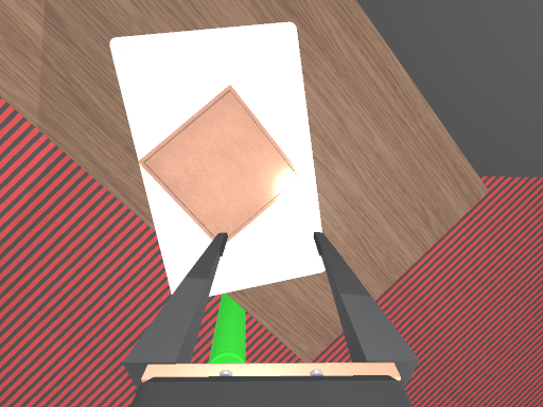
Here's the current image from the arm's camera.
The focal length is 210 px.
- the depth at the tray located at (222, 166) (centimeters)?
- 45.0 cm
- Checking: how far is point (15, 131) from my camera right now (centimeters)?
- 104.9 cm
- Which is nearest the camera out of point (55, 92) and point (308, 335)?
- point (55, 92)
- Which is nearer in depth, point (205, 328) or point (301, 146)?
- point (301, 146)
